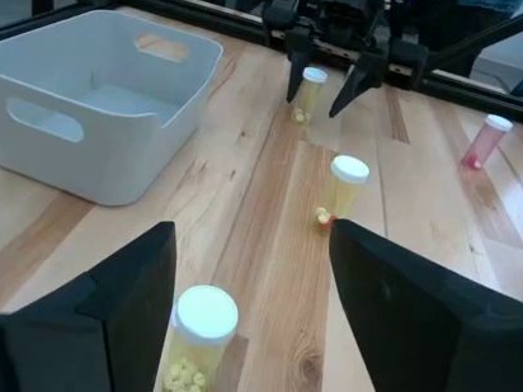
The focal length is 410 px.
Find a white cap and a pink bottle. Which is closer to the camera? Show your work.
White cap: at (207, 313), depth ≈ 18.3 cm
Pink bottle: at (498, 126), depth ≈ 46.4 cm
Compare the depths: 18.3 < 46.4
Closer: white cap
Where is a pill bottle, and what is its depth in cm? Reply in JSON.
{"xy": [348, 175], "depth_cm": 30.8}
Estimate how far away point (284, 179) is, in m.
0.389
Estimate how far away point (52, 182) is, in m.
0.301
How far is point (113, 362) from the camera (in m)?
0.062
